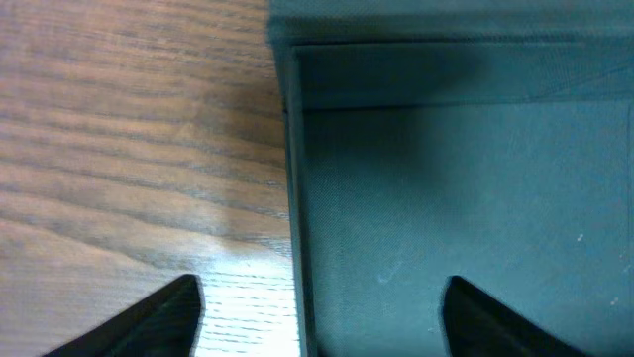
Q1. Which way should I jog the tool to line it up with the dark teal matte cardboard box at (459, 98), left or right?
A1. Right

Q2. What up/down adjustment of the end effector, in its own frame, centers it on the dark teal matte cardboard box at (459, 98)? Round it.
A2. 4 centimeters up

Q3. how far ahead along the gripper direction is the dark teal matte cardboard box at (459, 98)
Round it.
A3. 7 centimeters

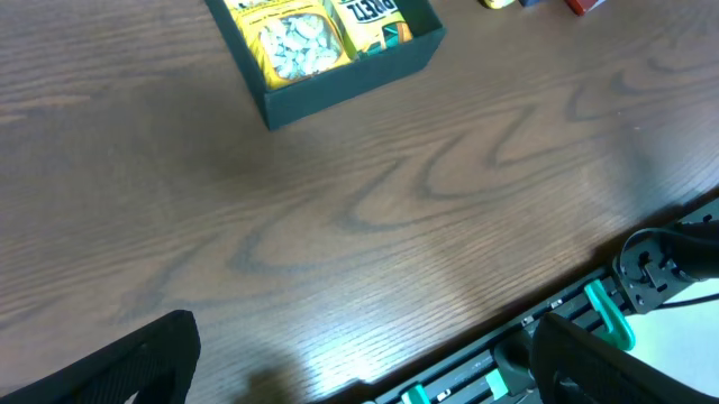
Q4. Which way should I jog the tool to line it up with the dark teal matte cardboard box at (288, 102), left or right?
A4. Left

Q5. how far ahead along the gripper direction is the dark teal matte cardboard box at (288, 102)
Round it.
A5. 29 centimeters

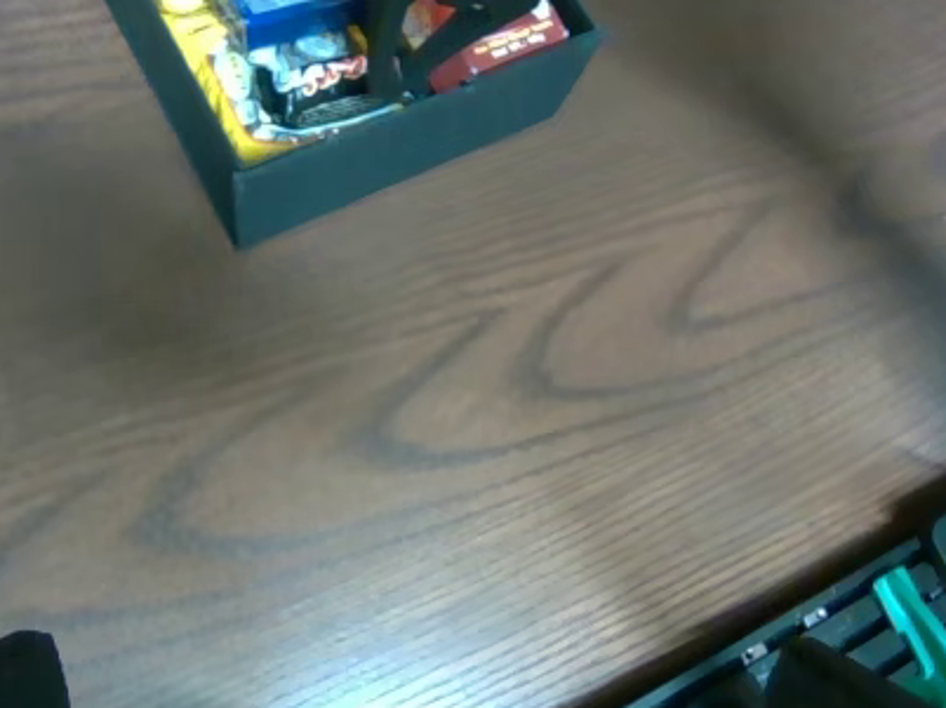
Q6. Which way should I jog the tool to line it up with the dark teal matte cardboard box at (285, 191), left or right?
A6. Left

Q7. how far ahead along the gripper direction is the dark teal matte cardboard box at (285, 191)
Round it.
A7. 30 centimeters

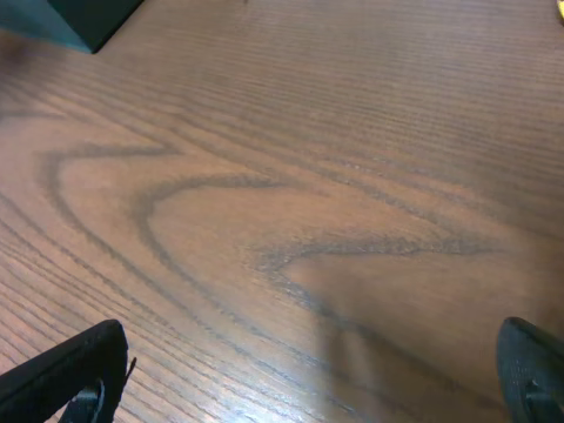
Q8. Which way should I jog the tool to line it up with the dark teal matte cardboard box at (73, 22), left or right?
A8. Left

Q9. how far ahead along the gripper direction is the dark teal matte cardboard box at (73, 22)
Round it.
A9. 26 centimeters

